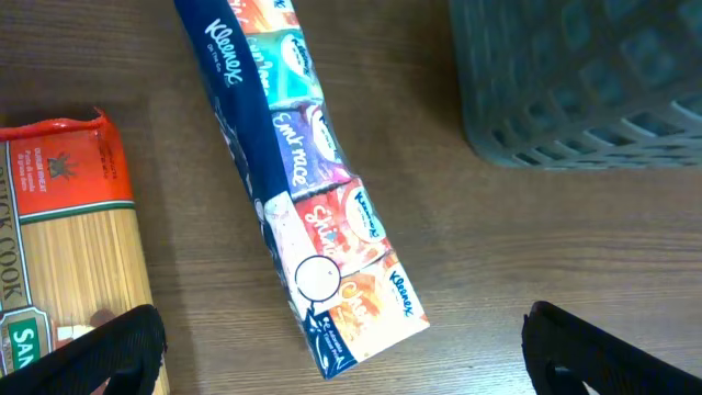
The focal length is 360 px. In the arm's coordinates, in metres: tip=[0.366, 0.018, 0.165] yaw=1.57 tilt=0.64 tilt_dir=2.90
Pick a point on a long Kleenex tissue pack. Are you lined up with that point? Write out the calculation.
Long Kleenex tissue pack: at (354, 302)
Going straight down, the gripper lands at: (315, 288)
Error right in the picture ≈ 0.024 m
Error up in the picture ≈ -0.009 m
Picture right, in the arm's axes = (cos(yaw), sin(yaw)) = (cos(1.57), sin(1.57)) = (0.001, 1.000)
Picture up, in the arm's axes = (-sin(yaw), cos(yaw)) = (-1.000, 0.001)
Move = error right · picture right + error up · picture up = 0.024 · (0.001, 1.000) + (-0.009) · (-1.000, 0.001) = (0.009, 0.024) m
New position = tip + move = (0.366, 0.018) + (0.009, 0.024) = (0.375, 0.042) m
Distance to move = √(0.009² + 0.024²) = 0.026 m
Lined up (within 0.02 m)? 0.026 ≥ 0.02, so no
